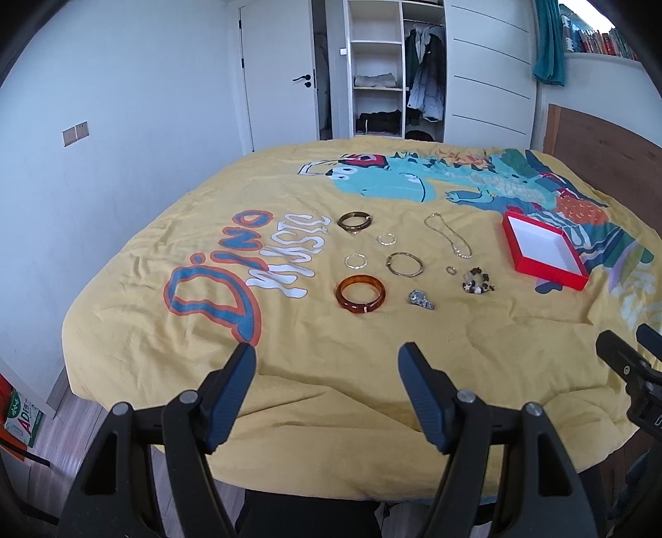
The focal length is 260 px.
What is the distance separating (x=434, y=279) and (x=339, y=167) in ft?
2.081

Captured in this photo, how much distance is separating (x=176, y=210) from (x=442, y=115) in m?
1.699

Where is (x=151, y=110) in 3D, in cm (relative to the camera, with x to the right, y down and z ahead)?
(-118.0, -112.6, 110.2)

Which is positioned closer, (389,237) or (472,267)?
(472,267)

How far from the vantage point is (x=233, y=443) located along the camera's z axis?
0.207 m

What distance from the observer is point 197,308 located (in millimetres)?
363

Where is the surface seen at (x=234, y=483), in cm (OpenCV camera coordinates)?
(-9.2, 20.1, 17.7)

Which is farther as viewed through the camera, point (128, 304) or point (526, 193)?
point (526, 193)

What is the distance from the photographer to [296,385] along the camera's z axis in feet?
0.854

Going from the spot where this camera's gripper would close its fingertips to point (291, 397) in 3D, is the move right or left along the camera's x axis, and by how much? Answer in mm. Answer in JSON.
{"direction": "left", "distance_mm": 38}

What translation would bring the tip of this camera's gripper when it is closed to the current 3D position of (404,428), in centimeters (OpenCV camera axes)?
(7.8, 11.7, 8.7)

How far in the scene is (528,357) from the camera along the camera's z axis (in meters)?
0.271

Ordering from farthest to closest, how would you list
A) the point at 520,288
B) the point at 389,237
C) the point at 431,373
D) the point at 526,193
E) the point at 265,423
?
the point at 526,193, the point at 389,237, the point at 520,288, the point at 265,423, the point at 431,373

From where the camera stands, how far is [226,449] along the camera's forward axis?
0.666 ft

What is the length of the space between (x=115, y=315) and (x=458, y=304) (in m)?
0.619

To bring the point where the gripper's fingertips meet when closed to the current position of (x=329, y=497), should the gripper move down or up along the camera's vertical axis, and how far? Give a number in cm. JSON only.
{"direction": "down", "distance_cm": 15.6}

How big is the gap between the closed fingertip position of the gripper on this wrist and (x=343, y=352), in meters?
0.188

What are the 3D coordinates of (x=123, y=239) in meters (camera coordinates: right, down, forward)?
(-1.239, -0.239, 1.165)

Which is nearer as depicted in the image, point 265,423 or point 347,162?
point 265,423

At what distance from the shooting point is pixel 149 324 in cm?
34.6

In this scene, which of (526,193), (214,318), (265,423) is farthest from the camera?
(526,193)

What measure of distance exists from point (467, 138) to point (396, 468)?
1.916 m

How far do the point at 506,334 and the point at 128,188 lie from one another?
71.58 inches

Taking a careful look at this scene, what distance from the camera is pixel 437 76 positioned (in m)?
1.197

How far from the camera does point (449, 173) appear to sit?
0.827 meters

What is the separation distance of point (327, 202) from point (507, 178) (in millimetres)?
835

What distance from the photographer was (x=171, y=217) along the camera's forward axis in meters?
0.673
